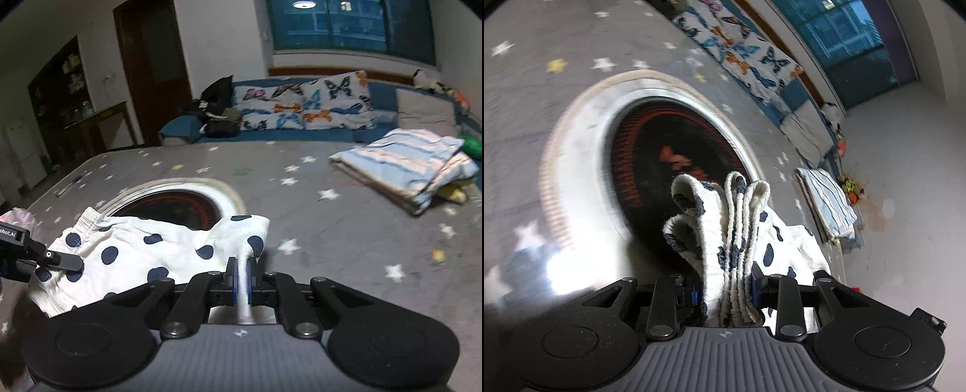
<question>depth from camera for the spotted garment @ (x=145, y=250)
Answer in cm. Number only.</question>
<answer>17.8</answer>
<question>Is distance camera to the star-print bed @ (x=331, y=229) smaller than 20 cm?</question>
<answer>No.</answer>
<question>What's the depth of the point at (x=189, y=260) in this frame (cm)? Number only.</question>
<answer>16.7</answer>
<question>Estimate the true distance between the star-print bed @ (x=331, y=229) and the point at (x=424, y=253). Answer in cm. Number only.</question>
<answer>12.9</answer>
